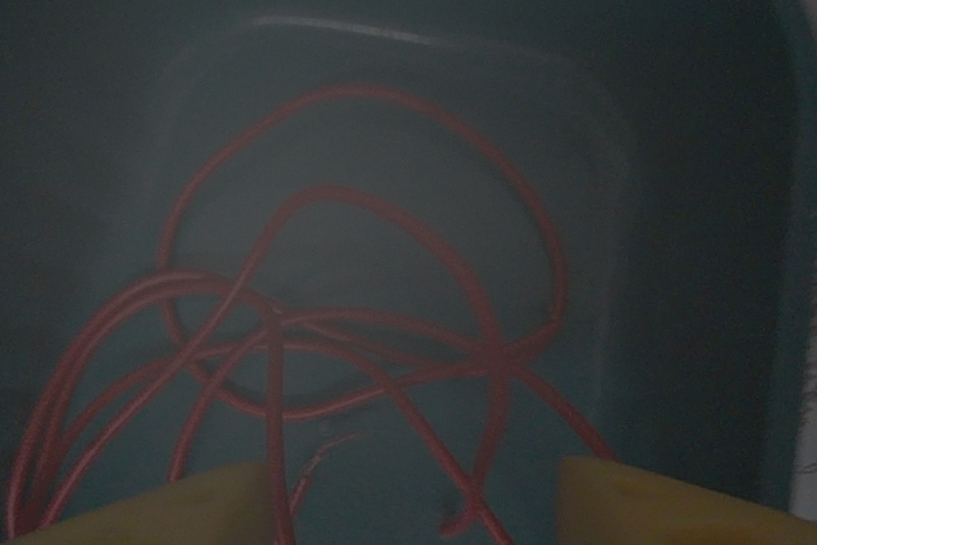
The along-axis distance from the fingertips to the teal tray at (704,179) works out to 2.6 inches.
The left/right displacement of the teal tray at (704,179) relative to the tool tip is 2.5 inches to the right.
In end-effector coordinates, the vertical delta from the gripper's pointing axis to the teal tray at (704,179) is 1.0 inches up.
